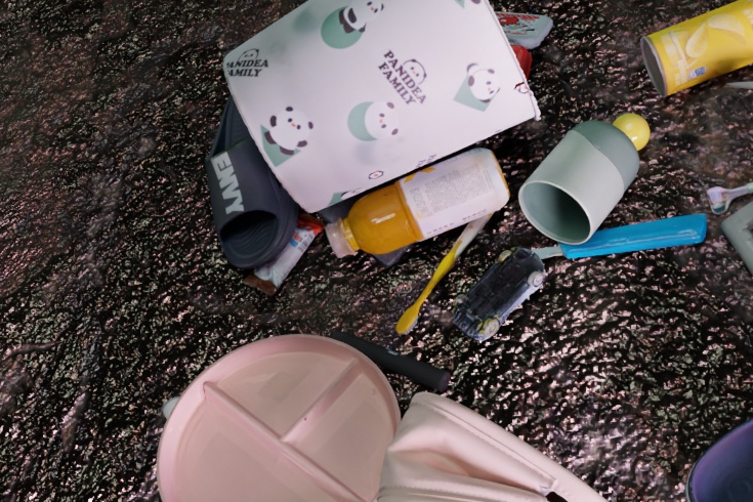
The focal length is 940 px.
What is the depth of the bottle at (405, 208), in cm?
96.3
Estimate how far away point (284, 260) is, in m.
1.009
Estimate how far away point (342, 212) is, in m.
1.015
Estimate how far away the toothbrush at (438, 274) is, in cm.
96.4
